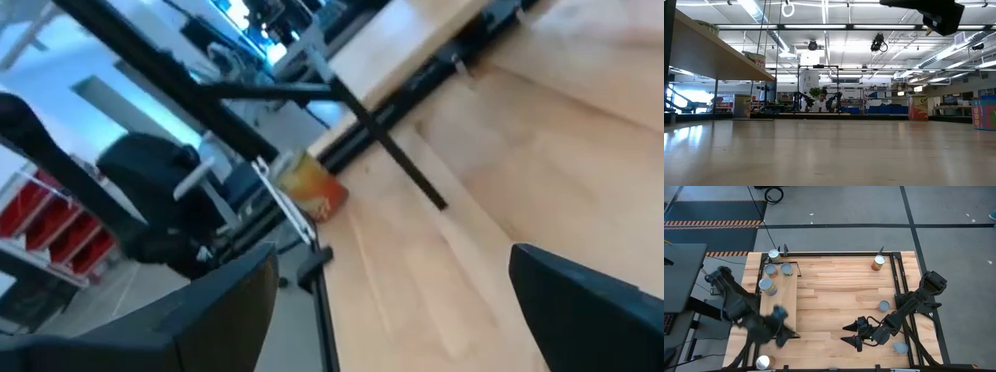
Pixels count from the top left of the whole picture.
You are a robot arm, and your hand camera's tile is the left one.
Operator: Robot, how far are your fingertips from the orange can located at <309, 184> in millimeters?
Robot: 406 mm
